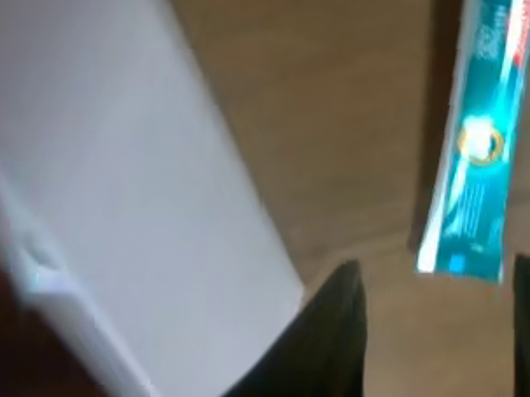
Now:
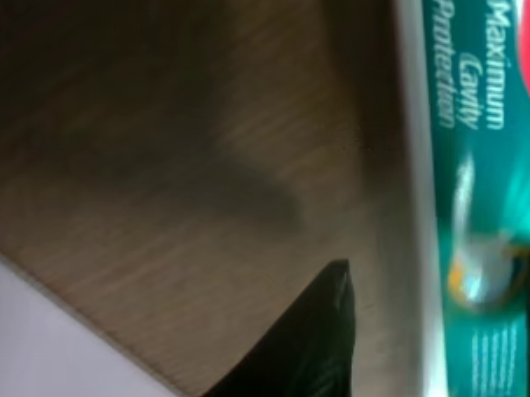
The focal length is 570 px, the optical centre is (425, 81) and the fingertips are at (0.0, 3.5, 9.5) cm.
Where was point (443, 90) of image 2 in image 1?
[476, 39]
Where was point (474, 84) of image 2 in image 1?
[489, 38]
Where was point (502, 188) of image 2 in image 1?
[494, 96]
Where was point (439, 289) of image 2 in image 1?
[453, 142]
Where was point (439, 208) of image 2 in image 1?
[463, 99]
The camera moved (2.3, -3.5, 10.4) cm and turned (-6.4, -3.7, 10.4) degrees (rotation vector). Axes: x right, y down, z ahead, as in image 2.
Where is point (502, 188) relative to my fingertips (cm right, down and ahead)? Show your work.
Match in image 1: (494, 96)
Lens distortion: small
Corrected for the turn = (494, 96) rotated by (6.4, 3.7, -10.4) degrees = (528, 16)
Shift in y = 16 - 188 = -172 px
Pixels from centre = 16 - 81 = -65 px
Depth = (focal length * move down - pixels from centre * move ahead) / shift = (570 * (-3.5) - (-65) * 10.4) / (-172) = (-1995 - (-676)) / (-172) = -1319 / (-172) = 7.7 cm
Right of the camera = (x - centre x) * depth / focal length = (502 - 425) * 7.7 / 570 = 1.0 cm
Down from the camera = (y - centre y) * depth / focal length = (188 - 81) * 7.7 / 570 = 1.4 cm
Offset = (right, down, depth) - fingertips = (1.0, 1.4, 7.7) - (0.0, 3.5, 9.5) = (1.0, -2.1, -1.8) cm
Would the fingertips close on that exact spot? no
